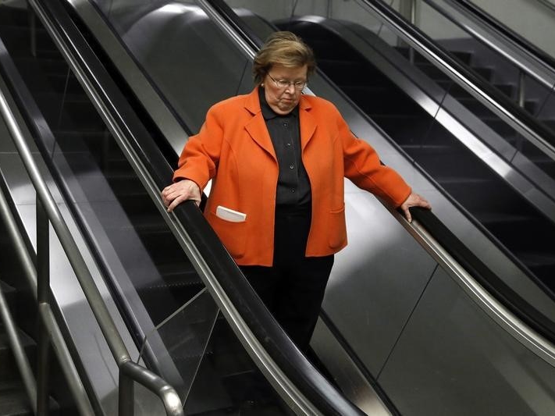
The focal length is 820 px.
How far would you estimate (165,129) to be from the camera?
4.29 m

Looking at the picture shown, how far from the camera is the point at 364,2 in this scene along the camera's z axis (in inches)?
206

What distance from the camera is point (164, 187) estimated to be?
2457 mm

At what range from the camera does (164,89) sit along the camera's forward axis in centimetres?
457

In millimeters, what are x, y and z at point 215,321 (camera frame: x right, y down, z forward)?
(-165, 301, 2168)

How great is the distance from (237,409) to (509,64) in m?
3.94

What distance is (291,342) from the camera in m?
2.01

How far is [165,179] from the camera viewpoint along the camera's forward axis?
2.48 meters

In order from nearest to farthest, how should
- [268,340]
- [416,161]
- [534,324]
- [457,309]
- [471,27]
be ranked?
[268,340], [534,324], [457,309], [416,161], [471,27]

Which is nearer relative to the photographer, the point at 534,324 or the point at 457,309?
the point at 534,324

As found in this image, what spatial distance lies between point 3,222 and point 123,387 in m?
1.45

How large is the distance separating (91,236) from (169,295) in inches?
25.4

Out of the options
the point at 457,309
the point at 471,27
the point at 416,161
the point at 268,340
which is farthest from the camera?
the point at 471,27

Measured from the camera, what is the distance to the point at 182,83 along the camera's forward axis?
4.56m

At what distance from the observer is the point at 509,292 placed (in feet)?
8.47

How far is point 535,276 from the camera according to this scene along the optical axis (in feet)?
12.8

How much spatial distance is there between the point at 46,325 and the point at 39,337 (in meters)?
0.09

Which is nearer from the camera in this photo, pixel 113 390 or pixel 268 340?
pixel 268 340

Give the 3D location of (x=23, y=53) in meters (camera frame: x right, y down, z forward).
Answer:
(-1.22, -0.74, 3.93)

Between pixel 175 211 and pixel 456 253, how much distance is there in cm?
95

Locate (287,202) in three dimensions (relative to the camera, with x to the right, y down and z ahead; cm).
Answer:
(3, -2, 260)

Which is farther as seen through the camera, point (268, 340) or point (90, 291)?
point (90, 291)

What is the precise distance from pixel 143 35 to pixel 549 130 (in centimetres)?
243
